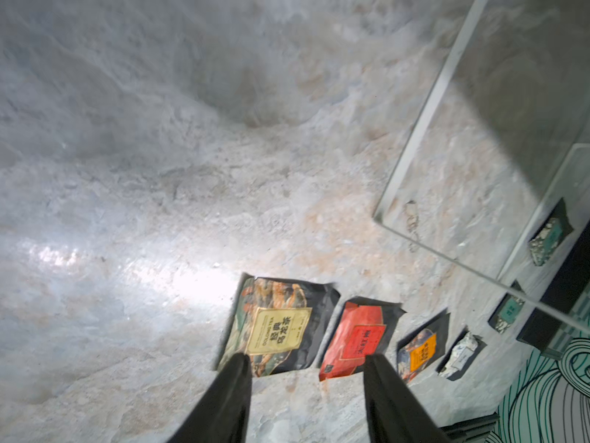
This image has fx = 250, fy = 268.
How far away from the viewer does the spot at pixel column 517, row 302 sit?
In this image, the depth of the spot at pixel column 517, row 302 is roughly 40 centimetres.
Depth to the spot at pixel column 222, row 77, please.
In this image, the depth of the spot at pixel column 222, row 77 is roughly 13 centimetres.
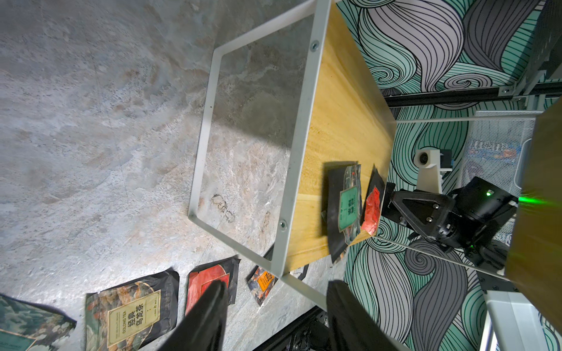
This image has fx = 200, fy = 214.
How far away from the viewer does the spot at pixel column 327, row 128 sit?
In this image, the depth of the spot at pixel column 327, row 128 is roughly 17 centimetres.
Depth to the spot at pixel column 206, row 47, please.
In this image, the depth of the spot at pixel column 206, row 47 is roughly 24 centimetres.
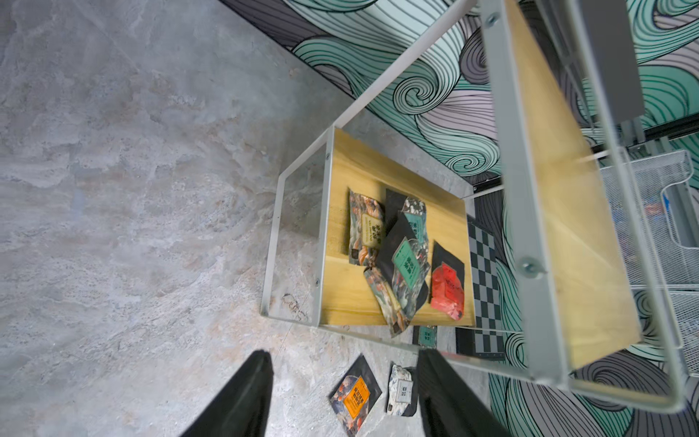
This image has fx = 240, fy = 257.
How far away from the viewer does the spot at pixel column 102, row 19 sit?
In this image, the depth of the spot at pixel column 102, row 19 is roughly 30 centimetres.
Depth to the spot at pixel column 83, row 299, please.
In this image, the depth of the spot at pixel column 83, row 299 is roughly 25 centimetres.
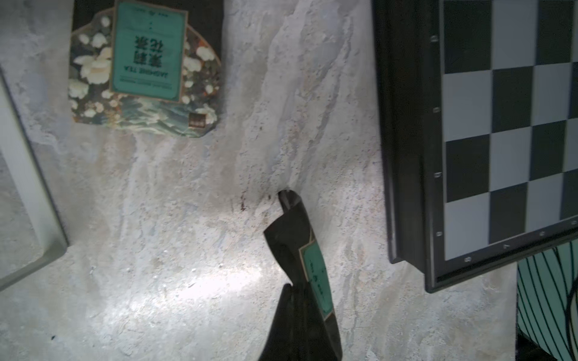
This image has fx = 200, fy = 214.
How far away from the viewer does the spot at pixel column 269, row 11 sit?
In this image, the depth of the spot at pixel column 269, row 11 is roughly 14 centimetres.
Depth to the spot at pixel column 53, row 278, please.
In this image, the depth of the spot at pixel column 53, row 278 is roughly 13 centimetres.
